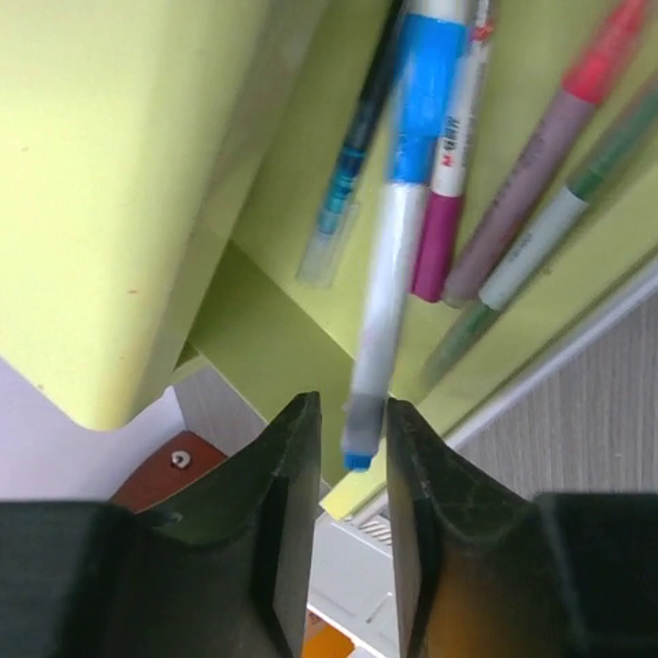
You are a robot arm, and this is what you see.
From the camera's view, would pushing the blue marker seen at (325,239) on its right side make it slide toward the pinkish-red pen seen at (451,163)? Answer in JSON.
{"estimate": "no"}

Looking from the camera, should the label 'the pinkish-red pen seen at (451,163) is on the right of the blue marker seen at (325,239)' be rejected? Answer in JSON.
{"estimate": "no"}

